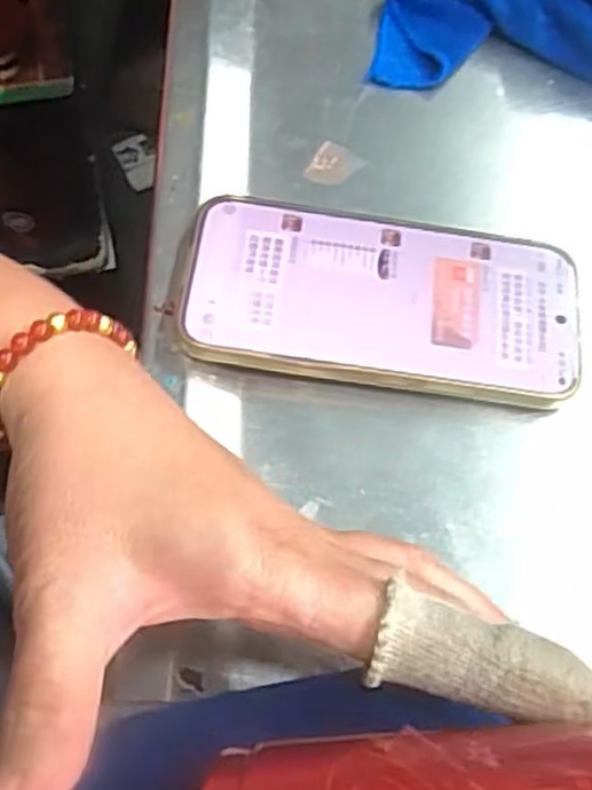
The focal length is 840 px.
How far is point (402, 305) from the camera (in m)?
0.334
